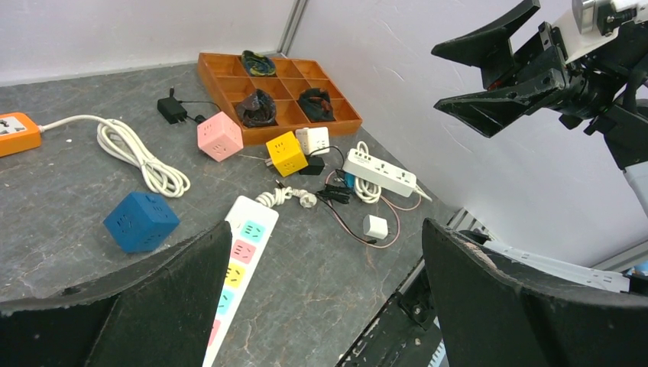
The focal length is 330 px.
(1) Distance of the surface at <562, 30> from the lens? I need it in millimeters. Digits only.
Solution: 348
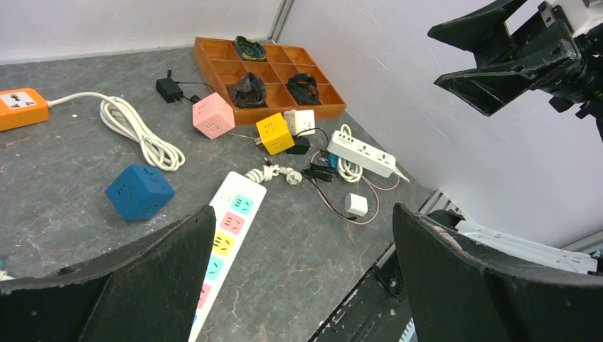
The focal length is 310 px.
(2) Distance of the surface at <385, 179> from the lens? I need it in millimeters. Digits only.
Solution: 810
